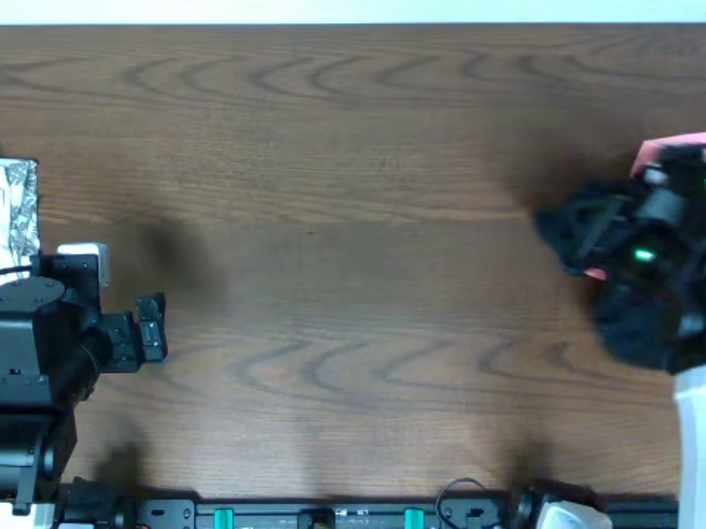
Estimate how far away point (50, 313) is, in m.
0.52
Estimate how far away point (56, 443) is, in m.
0.50
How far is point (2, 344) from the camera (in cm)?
50.6
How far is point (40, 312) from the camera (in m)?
0.52
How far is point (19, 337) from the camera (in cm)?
50.2
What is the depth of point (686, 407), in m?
0.47
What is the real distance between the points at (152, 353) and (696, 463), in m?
0.46
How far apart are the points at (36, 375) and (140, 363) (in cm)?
14.9
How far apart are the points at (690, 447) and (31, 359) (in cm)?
47.6
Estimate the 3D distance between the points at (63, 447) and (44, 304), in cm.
11.0
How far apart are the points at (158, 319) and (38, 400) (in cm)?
15.6
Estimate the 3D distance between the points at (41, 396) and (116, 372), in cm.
13.4
